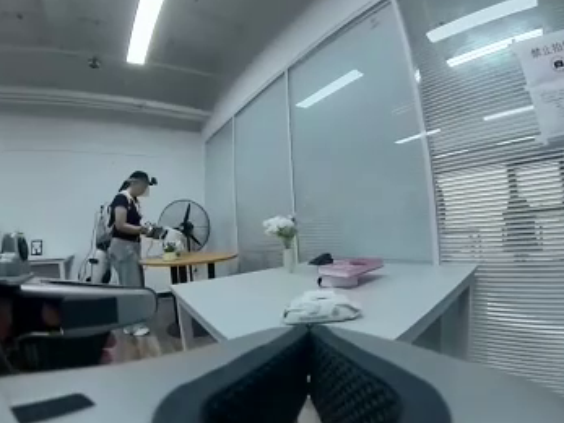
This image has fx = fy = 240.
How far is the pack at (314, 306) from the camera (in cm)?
60.7
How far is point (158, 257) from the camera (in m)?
2.108
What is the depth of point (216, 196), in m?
3.299
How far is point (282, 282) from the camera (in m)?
1.076
